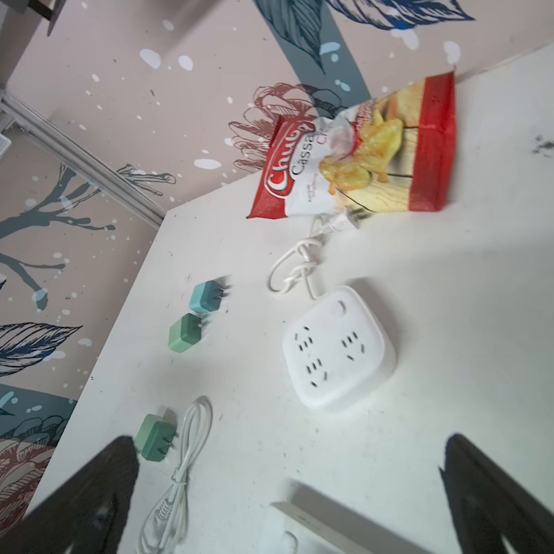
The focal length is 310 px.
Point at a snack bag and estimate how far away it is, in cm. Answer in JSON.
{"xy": [373, 160], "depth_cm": 38.4}
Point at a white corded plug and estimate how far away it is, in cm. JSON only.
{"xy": [342, 222], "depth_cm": 37.9}
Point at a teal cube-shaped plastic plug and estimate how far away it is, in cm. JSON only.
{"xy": [185, 331], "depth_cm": 46.2}
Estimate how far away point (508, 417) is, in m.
0.217
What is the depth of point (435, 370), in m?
0.260
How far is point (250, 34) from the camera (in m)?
0.445
